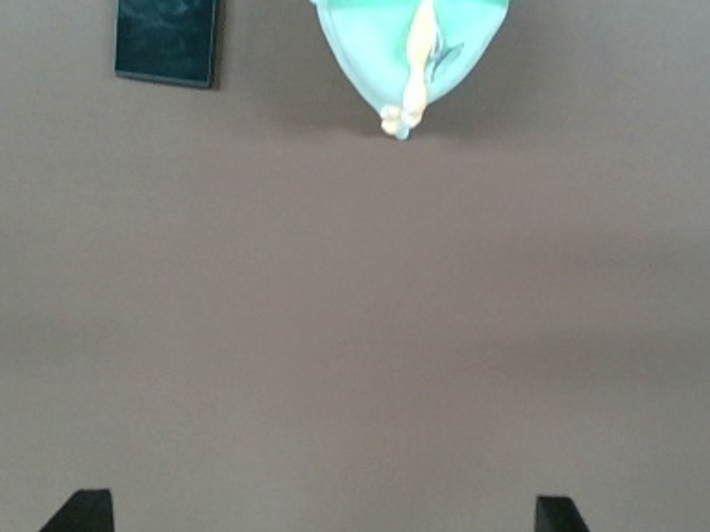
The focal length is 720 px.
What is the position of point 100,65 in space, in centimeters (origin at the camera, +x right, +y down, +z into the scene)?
(-19.6, -15.5, 55.3)

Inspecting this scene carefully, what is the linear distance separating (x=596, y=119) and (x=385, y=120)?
6.87 inches

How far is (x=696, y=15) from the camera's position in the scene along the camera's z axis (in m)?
0.537

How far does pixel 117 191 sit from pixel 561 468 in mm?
458

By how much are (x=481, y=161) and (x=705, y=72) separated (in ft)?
0.618

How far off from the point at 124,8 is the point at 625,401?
528 millimetres

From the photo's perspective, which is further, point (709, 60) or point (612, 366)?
point (612, 366)

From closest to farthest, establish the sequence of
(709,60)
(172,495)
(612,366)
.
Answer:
1. (709,60)
2. (612,366)
3. (172,495)

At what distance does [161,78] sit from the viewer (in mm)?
548

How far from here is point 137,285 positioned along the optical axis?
60.4 centimetres

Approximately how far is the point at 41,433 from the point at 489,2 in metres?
0.527

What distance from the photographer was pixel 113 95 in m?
0.559

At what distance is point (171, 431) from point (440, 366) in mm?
246

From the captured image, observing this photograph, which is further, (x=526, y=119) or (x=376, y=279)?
(x=376, y=279)

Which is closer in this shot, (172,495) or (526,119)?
(526,119)

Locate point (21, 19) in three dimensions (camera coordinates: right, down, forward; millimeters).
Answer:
(-253, -187, 543)

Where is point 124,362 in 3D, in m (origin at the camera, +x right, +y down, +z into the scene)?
(-0.198, 0.083, 0.624)

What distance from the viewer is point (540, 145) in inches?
22.33

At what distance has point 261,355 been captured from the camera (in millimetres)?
621

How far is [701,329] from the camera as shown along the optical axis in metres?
0.611

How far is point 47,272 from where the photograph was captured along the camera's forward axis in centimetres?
60.1

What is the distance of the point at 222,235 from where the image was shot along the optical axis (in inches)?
23.27

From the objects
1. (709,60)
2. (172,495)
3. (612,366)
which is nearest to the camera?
(709,60)
